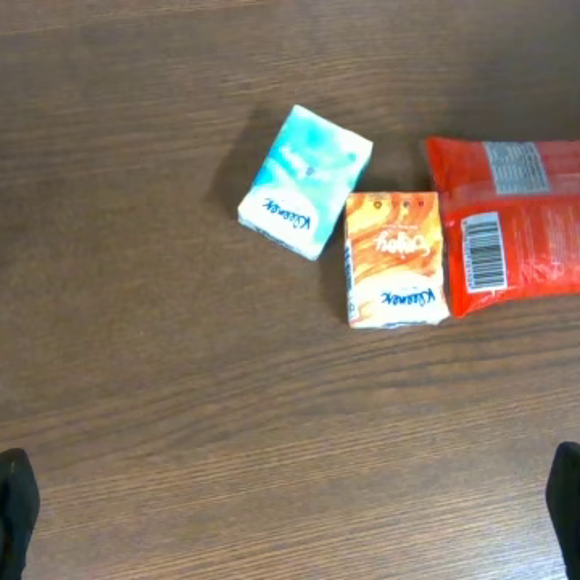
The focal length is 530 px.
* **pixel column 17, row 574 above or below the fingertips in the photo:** below
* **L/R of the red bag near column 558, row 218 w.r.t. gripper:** right
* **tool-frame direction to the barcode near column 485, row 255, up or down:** down
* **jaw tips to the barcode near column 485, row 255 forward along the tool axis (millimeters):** 200
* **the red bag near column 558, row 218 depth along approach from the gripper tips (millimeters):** 212
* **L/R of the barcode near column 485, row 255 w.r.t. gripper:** right
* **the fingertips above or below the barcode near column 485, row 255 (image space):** below
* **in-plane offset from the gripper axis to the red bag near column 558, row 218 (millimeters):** right: 149, down: 20
